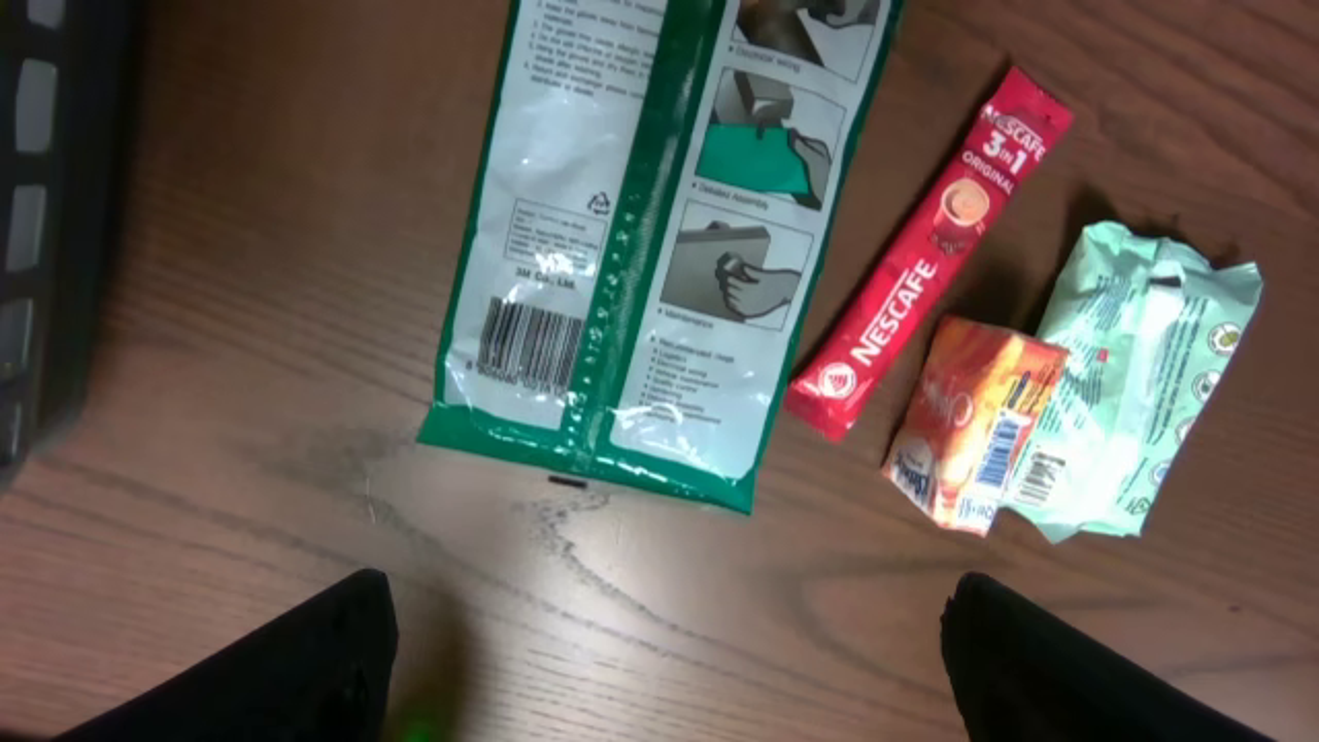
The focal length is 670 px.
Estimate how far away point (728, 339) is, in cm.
25.5
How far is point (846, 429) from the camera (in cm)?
27.7
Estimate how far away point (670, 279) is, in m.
0.249
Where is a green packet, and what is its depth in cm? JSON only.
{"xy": [1146, 316], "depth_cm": 25.9}
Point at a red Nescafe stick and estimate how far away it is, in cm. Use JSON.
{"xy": [1023, 122], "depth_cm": 25.2}
